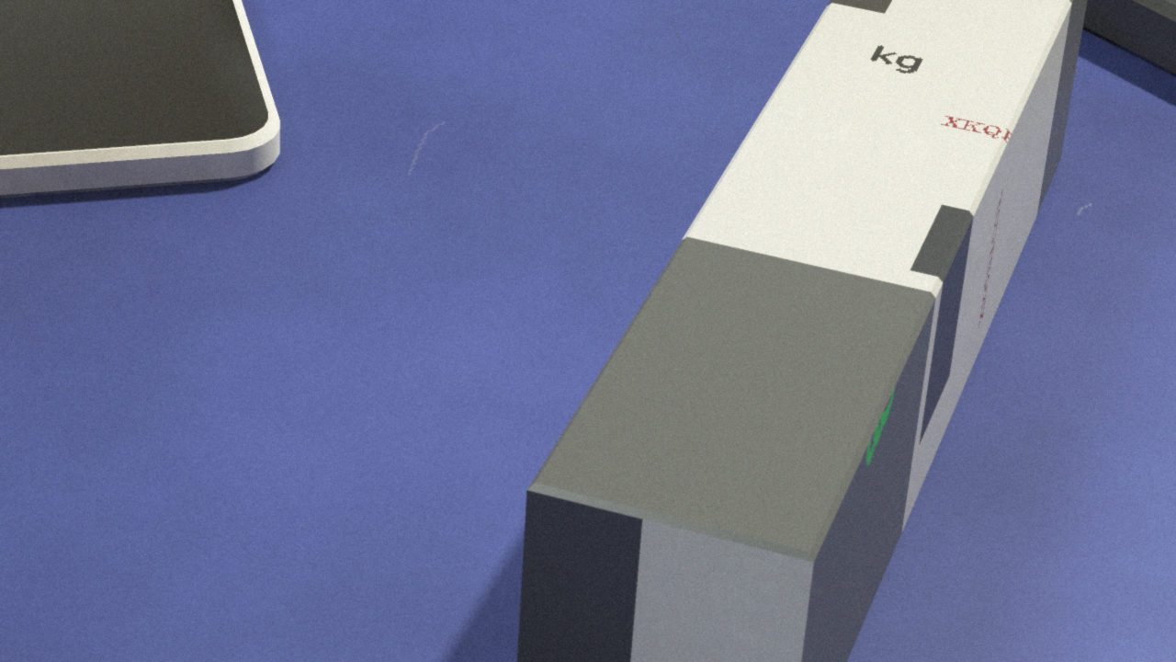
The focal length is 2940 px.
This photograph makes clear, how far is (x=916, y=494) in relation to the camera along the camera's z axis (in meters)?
0.441

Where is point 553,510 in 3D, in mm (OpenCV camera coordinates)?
(-4, 23, 369)

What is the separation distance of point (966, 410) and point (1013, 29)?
0.211 ft

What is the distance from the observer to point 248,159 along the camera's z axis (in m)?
0.506

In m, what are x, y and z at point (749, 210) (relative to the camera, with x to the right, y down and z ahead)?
(0.023, -0.018, 0.427)

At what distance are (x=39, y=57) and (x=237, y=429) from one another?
110 millimetres

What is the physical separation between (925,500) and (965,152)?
0.174 feet

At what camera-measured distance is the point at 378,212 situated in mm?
503

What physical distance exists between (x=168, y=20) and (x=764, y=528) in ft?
0.714

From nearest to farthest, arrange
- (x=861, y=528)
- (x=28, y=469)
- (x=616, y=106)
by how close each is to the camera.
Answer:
(x=861, y=528) < (x=28, y=469) < (x=616, y=106)

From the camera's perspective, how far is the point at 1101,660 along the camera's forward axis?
0.414 metres

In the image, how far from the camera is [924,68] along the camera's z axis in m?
0.467

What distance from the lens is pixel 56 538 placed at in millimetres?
423

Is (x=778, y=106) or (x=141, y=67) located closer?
(x=778, y=106)

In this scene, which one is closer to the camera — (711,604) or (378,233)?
(711,604)

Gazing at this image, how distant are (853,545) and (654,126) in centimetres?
16.0

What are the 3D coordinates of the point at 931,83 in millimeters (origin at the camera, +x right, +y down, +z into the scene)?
(54, -39, 463)

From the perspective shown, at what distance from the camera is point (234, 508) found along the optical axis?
0.431 metres

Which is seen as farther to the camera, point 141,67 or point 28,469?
point 141,67

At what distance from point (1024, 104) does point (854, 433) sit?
3.88 inches

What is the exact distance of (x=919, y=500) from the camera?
443 millimetres

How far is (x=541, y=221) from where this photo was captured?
1.653 ft

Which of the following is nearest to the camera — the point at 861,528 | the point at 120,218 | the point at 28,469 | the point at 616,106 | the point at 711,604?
the point at 711,604
